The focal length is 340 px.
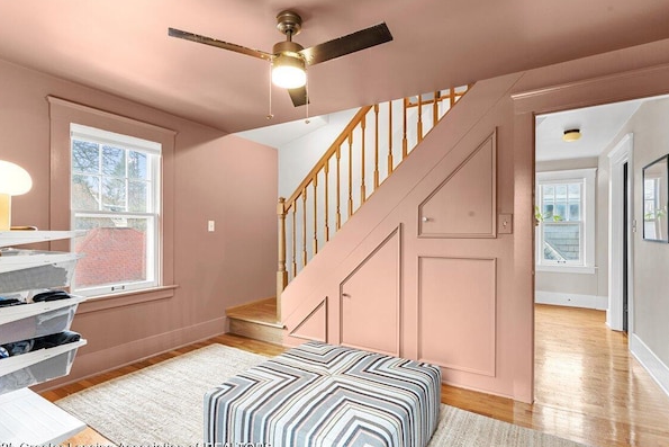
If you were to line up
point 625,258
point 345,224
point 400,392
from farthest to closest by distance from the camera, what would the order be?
1. point 625,258
2. point 345,224
3. point 400,392

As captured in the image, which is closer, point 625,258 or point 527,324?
point 527,324

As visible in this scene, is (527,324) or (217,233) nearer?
(527,324)

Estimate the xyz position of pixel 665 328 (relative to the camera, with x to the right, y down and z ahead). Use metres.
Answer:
(2.61, 0.83, 2.56)

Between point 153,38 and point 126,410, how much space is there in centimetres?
241

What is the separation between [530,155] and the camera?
2.36 meters

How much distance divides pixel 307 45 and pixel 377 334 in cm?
236

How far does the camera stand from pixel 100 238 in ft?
9.82

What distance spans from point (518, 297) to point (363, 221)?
1.39m

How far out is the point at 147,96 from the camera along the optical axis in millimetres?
2955

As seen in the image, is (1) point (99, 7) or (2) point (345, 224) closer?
(1) point (99, 7)

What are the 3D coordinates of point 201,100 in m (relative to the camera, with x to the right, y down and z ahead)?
(-1.17, -1.09, 3.04)

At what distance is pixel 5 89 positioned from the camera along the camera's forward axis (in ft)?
7.84

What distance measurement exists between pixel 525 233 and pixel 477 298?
24.1 inches

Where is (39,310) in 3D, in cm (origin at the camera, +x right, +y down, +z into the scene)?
(-111, 33, 130)

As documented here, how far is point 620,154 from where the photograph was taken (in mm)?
3831

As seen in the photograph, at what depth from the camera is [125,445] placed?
1952mm

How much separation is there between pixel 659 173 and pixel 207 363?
4.20m

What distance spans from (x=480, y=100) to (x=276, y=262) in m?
3.45

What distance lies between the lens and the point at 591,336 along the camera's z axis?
3.78 meters

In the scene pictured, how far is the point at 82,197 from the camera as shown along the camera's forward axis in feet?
9.39

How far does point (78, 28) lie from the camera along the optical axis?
6.50 ft

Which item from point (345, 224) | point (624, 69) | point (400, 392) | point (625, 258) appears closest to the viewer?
point (400, 392)
